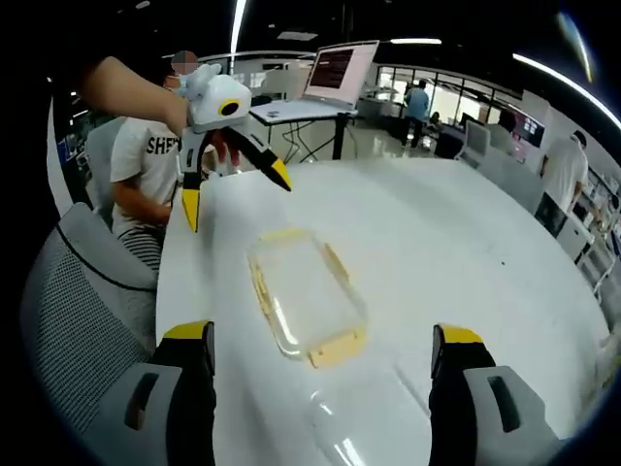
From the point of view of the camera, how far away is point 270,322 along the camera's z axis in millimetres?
212

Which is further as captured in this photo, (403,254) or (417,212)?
(417,212)

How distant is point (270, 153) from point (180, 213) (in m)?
0.241

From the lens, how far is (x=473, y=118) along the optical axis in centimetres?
299.0

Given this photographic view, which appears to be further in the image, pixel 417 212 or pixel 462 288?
pixel 417 212

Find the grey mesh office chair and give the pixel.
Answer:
[73,301]

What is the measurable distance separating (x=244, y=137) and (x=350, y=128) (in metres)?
4.441

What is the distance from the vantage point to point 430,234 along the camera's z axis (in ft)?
1.152

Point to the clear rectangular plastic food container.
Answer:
[302,291]

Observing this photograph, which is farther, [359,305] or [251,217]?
[251,217]

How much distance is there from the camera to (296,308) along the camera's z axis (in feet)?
0.752

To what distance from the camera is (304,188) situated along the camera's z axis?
1.436ft

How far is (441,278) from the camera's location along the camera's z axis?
0.274m

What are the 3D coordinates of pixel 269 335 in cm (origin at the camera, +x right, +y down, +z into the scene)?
(-5.3, 10.7, 20.1)

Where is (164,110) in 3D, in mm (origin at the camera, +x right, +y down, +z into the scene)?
(-228, -187, 197)

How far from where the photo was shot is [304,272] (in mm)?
269

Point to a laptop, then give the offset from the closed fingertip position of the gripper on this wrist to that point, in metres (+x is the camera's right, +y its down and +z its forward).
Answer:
(330, 78), offset (0.030, -0.596, 0.422)

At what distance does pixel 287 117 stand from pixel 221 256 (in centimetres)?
36.4

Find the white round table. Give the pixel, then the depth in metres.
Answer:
(466, 252), 0.320 metres

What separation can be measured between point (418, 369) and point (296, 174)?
46.8 cm

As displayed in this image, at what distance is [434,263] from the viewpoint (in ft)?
0.971
